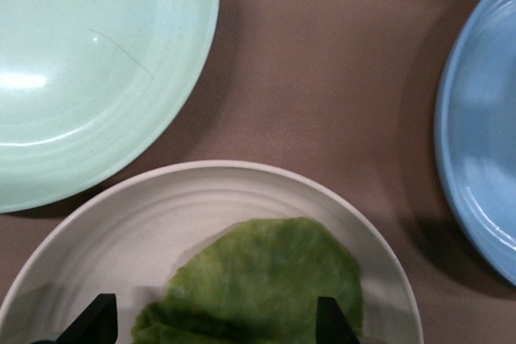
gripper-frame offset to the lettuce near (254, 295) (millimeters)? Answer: right 18 mm, up 11 mm, back 6 mm
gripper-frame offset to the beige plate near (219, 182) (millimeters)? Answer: right 1 mm, up 64 mm, back 5 mm
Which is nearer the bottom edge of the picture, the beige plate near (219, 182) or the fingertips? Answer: the fingertips
